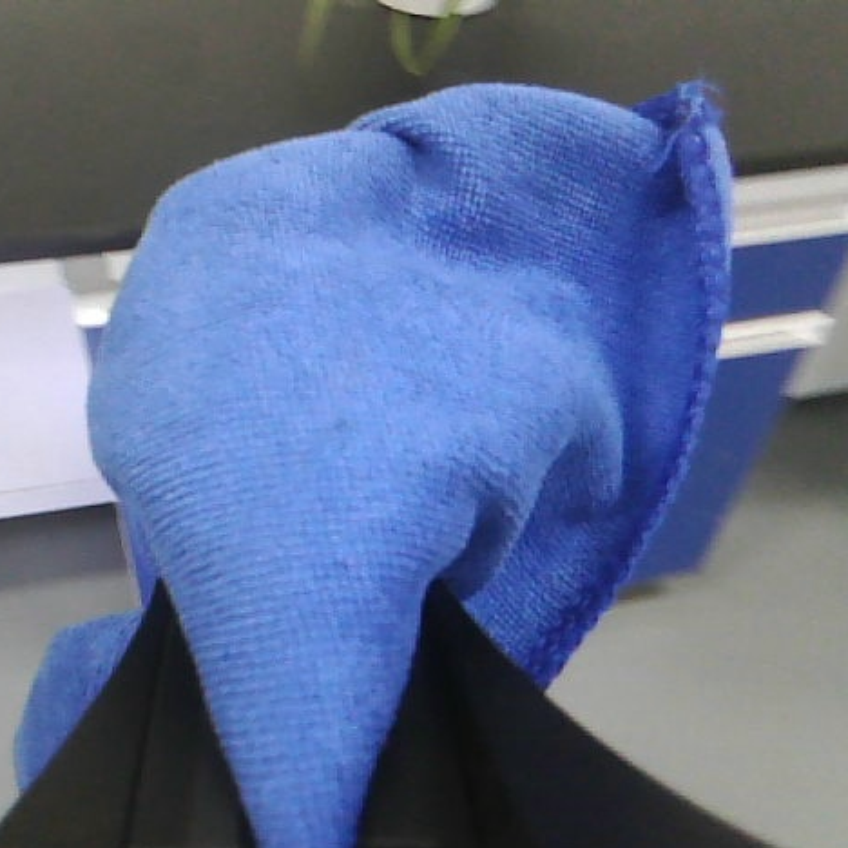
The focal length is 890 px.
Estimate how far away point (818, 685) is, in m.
1.242
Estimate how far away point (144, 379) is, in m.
0.110
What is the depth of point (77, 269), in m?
0.734
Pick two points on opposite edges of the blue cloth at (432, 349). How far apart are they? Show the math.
Actual size ~ 8.8 cm
Edge pixels: (342, 133), (563, 663)
Size in pixels = sqrt((563 - 342)**2 + (663 - 133)**2) = 574 px
